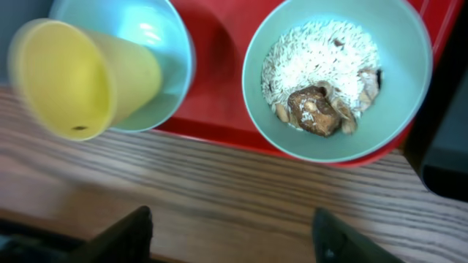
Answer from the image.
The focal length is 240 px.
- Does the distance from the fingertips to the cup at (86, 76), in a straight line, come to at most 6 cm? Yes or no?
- no
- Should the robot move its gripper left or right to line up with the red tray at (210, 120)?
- left
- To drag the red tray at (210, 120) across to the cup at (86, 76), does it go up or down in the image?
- up
